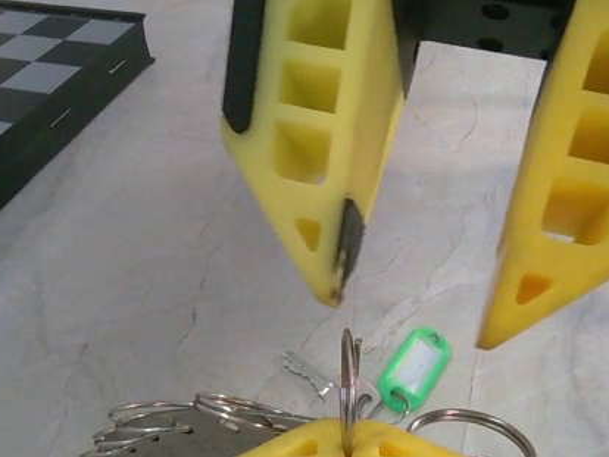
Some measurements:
which is deeper the spot at pixel (309, 400) or the spot at pixel (24, 175)
the spot at pixel (24, 175)
Is it the spot at pixel (433, 326) or the spot at pixel (556, 9) that's closer to the camera?
the spot at pixel (556, 9)
Looking at this photo, what's the depth of the spot at pixel (278, 113)?
10.2 centimeters
is the spot at pixel (472, 397) nearer to camera compared to the spot at pixel (299, 291)
Reply YES or NO.
YES
What is the true 3D distance from the spot at pixel (472, 397) to the spot at pixel (309, 400)?
7.5 centimeters
Say how far the spot at pixel (278, 113) is from the spot at pixel (24, 175).
33.7 centimeters
Determine the distance from the spot at pixel (433, 326) to the spot at pixel (556, 9).
19.4 centimeters
